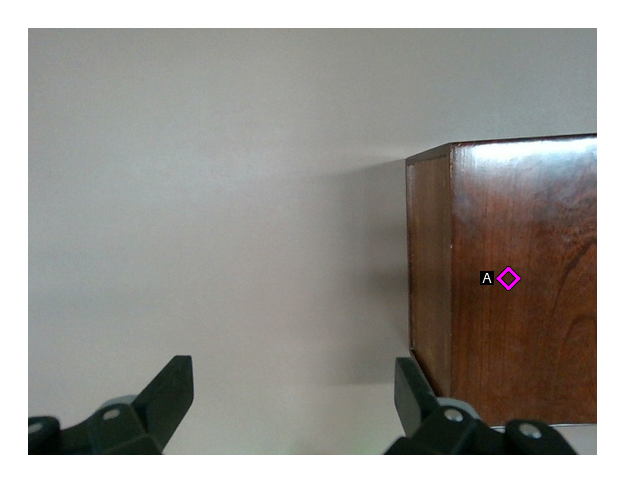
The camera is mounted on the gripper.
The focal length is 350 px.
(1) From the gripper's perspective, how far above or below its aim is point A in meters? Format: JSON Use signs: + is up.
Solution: {"up_m": 0.005}
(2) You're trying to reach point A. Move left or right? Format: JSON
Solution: {"estimate": "right"}
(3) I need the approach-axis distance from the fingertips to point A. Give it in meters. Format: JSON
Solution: {"estimate_m": 0.227}
